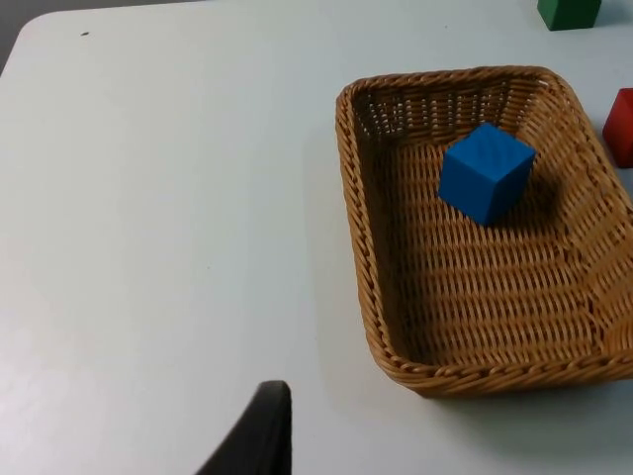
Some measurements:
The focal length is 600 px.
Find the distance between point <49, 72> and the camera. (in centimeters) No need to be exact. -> 68 cm.
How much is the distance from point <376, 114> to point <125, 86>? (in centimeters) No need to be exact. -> 29 cm.
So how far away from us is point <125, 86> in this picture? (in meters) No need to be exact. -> 0.66 m.
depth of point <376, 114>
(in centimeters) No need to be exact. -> 55 cm.
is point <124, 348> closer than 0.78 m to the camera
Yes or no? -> Yes.
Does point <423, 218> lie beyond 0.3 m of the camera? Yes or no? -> Yes.
